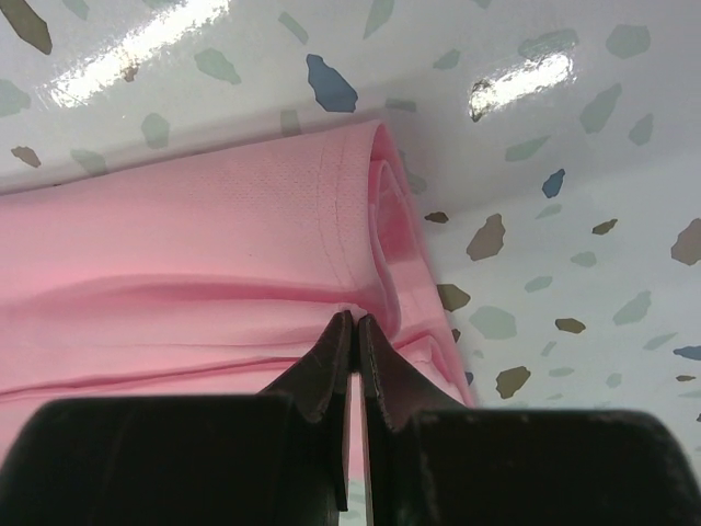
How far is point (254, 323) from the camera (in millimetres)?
179

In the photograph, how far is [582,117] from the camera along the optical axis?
0.138m

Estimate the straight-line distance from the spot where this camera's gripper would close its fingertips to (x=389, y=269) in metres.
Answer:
0.035

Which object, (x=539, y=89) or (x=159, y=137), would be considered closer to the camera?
(x=539, y=89)

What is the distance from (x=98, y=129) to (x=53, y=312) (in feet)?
0.311

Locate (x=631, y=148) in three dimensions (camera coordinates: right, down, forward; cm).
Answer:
(9.1, -4.0, 14.2)

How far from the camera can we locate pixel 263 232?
15.6 cm

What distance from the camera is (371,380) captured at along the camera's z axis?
0.087 meters

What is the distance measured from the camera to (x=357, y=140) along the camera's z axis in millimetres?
140

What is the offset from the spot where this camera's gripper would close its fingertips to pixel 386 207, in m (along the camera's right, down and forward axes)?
(0.011, -0.041, 0.008)

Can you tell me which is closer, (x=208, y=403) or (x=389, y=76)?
(x=208, y=403)

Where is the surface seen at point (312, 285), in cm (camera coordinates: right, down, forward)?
(-1.8, 0.6, 16.3)

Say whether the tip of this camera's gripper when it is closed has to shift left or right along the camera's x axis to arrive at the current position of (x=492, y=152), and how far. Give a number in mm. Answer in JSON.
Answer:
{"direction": "right", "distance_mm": 47}

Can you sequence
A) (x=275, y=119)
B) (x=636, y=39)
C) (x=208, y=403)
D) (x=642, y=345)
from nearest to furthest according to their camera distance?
(x=208, y=403) < (x=636, y=39) < (x=275, y=119) < (x=642, y=345)

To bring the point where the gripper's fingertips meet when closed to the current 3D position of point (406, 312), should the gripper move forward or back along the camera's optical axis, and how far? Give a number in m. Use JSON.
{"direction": "forward", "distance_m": 0.040}

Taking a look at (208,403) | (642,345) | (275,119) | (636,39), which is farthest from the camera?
(642,345)

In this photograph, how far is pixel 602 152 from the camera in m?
0.144

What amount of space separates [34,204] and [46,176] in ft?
0.041

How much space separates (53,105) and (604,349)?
25.0 cm

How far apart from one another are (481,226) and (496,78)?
5.4cm

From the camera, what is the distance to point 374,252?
15.0 cm

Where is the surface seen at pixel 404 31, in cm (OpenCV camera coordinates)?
(1.4, -7.2, 12.9)

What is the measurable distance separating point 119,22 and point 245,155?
0.056 meters

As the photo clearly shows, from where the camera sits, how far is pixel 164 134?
15.9 centimetres

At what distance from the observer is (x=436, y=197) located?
16.2 cm

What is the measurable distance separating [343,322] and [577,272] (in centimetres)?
10.4

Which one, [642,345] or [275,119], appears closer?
[275,119]
